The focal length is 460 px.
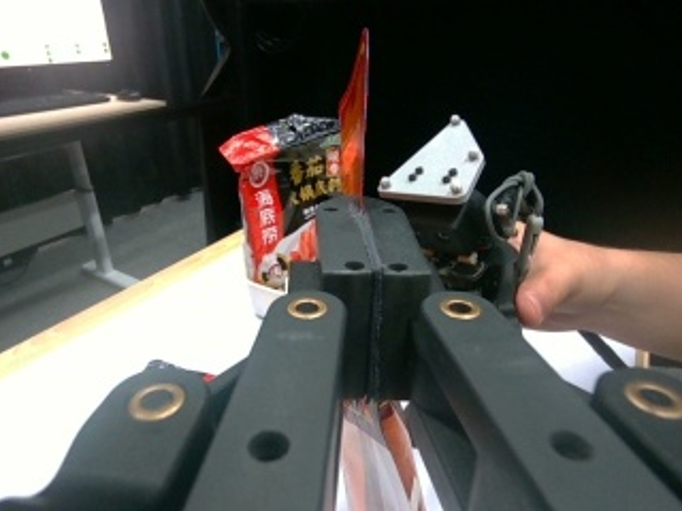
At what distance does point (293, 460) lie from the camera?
0.048 meters

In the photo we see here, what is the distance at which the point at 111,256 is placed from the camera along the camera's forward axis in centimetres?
208.2

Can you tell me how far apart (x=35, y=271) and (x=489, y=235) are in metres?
2.222

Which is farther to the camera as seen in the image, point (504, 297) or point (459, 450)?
point (504, 297)

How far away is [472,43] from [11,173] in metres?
1.950

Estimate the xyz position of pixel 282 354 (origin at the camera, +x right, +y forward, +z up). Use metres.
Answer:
(-0.008, 0.066, -0.014)

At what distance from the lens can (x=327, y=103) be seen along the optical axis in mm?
1412

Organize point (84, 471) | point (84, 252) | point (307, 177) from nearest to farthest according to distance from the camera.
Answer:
point (84, 471)
point (307, 177)
point (84, 252)

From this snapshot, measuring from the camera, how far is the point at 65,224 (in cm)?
173.5

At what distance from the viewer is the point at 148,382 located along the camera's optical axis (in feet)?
0.199

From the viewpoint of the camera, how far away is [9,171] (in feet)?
6.192

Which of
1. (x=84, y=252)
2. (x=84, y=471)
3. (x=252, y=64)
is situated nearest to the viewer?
(x=84, y=471)

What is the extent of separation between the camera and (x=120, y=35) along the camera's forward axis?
7.013 feet

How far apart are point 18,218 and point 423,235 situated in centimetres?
177.1

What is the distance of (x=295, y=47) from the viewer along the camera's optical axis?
1.432 metres

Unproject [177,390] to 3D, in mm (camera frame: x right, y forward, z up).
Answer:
(-21, 59, -18)

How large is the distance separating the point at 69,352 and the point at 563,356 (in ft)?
1.648

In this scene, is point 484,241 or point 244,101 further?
point 244,101

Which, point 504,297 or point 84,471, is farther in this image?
point 504,297

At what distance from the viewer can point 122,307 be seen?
54.9 centimetres

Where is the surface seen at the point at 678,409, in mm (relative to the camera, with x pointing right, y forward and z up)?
(41, 57, -19)

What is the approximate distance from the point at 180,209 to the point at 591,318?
2.571 m

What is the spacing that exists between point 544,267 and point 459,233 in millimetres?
69
